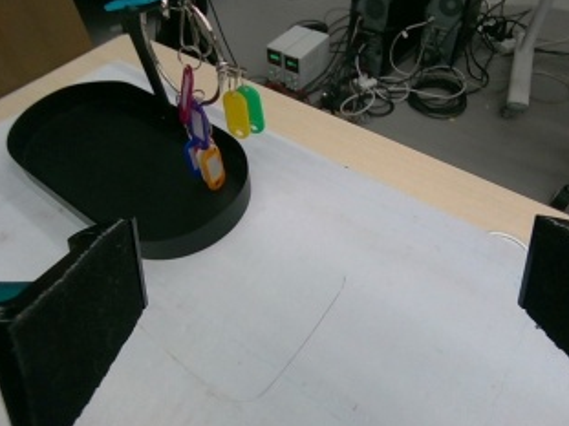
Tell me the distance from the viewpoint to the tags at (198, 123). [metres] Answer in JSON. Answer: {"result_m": 0.334}
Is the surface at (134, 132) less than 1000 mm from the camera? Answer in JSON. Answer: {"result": true}
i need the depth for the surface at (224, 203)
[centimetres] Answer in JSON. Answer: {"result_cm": 38.2}
